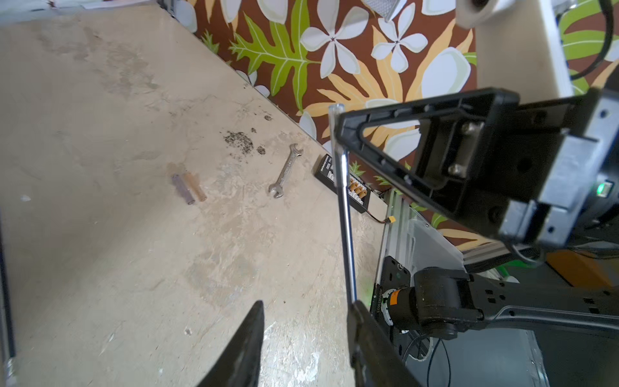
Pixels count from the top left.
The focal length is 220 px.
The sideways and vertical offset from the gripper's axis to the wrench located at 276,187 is 6.0cm to the left and 9.3cm down.
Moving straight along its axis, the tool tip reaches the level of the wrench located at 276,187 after 31.0cm.
